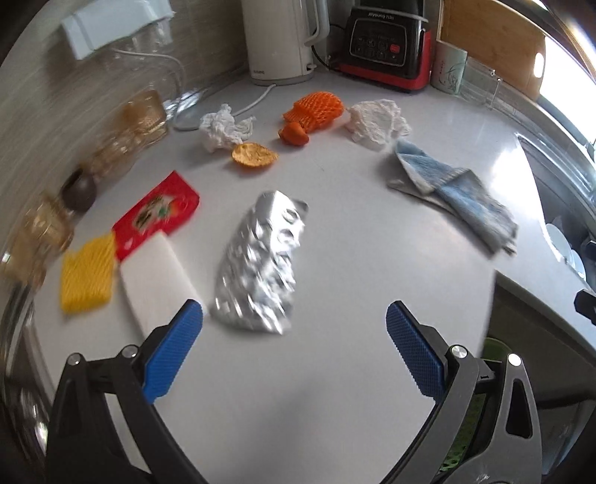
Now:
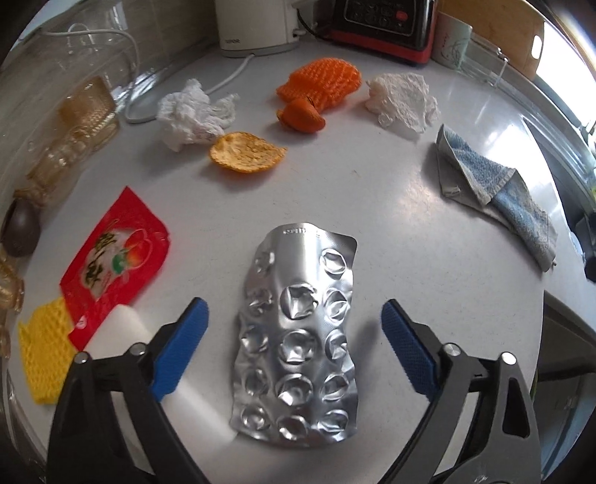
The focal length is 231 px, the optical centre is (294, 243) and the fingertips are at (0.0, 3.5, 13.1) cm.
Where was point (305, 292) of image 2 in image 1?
[267, 225]
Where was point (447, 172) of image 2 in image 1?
[397, 171]
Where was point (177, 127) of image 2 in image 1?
[212, 136]
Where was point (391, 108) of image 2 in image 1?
[362, 127]
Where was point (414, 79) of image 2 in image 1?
[386, 104]
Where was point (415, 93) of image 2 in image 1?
[384, 115]
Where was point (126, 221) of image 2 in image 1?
[171, 190]
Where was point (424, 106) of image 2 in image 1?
[391, 125]
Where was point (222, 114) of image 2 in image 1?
[244, 130]
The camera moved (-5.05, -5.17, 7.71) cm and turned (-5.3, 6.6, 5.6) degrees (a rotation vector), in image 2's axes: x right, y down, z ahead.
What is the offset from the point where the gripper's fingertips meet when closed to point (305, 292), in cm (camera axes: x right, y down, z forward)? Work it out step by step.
In image 1: (267, 225)
Lens distortion: small
Corrected for the turn = (267, 225) rotated by (5.3, -6.6, -5.6) degrees = (236, 207)
Shift in y = 207 - 292 = -85 px
Pixels from centre = 207 - 243 = -36 px
Depth = (focal length · move down - pixels from centre · move ahead) / shift = (231 · (-5.17) - (-36) · 7.71) / (-85) = (-1194.27 - (-277.56)) / (-85) = -916.71 / (-85) = 10.8 cm
Right of the camera = (x - centre x) · depth / focal length = (305 - 294) · 10.8 / 231 = 0.5 cm
Down from the camera = (y - centre y) · depth / focal length = (292 - 243) · 10.8 / 231 = 2.3 cm
Offset = (right, down, depth) - fingertips = (0.5, 2.3, 10.8) - (0.0, 3.5, 13.1) = (0.5, -1.2, -2.3) cm
Is that point where the fingertips would close? maybe
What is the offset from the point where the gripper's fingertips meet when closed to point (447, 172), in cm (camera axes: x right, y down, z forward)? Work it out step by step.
In image 1: (397, 171)
Lens distortion: too large to triangulate
Depth by eye ≈ 15.6 cm
Right of the camera ≈ 12.9 cm
Down from the camera ≈ -5.9 cm
Offset = (right, down, depth) - fingertips = (12.9, -5.9, 15.6) - (0.0, 3.5, 13.1) = (12.9, -9.4, 2.5) cm
Is that point where the fingertips would close? no
